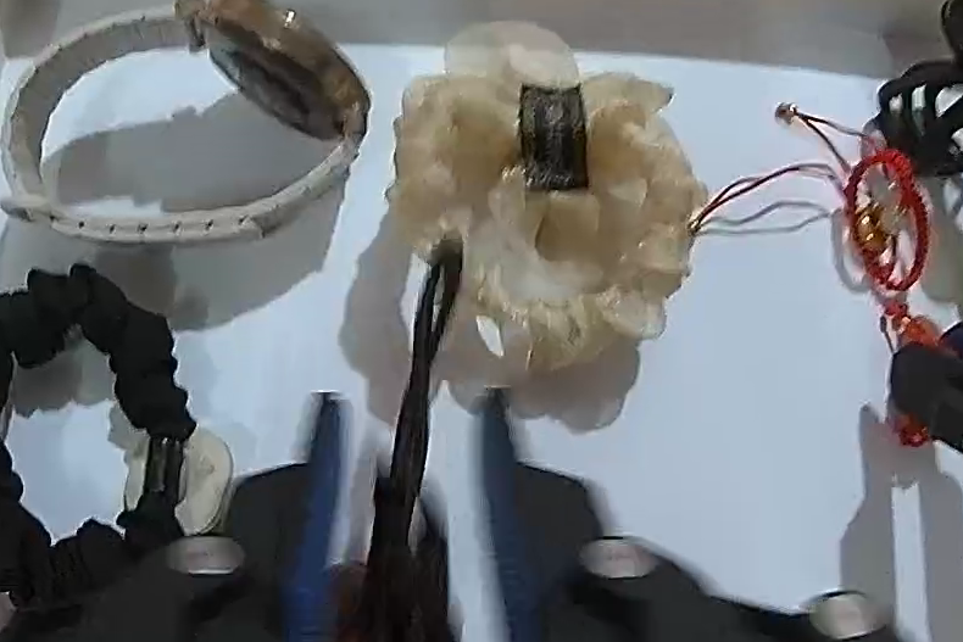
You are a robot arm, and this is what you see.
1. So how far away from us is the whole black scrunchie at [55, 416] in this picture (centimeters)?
Its depth is about 14.4 cm.
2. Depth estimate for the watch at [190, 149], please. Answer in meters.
The camera is 0.175 m from the watch at [190, 149].
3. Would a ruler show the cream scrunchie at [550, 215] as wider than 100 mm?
no
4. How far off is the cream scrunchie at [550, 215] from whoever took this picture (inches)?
About 6.4 in.
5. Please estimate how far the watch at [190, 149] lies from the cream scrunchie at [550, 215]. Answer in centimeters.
8.5 cm
